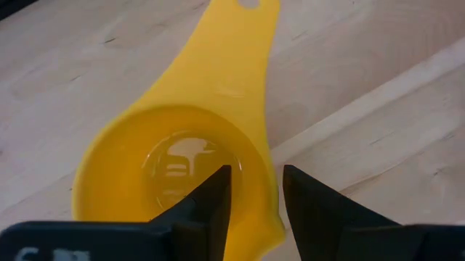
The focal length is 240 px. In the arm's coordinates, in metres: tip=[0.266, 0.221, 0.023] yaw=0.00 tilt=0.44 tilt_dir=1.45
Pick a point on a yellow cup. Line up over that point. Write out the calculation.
Yellow cup: at (189, 130)
Spot straight below the gripper: (255, 173)
Error right in the picture ≈ -0.032 m
Error up in the picture ≈ 0.021 m
Picture right, in the arm's axes = (cos(yaw), sin(yaw)) = (cos(0.00), sin(0.00)) = (1.000, 0.000)
Picture up, in the arm's axes = (-sin(yaw), cos(yaw)) = (0.000, 1.000)
Move = error right * picture right + error up * picture up = -0.032 * (1.000, 0.000) + 0.021 * (0.000, 1.000) = (-0.032, 0.021) m
Target = tip + move = (0.266, 0.221) + (-0.032, 0.021) = (0.234, 0.242) m
Distance to move = sqrt((-0.032)^2 + 0.021^2) = 0.038 m
Lined up before the move (within 0.02 m)? 0.038 >= 0.02, so no
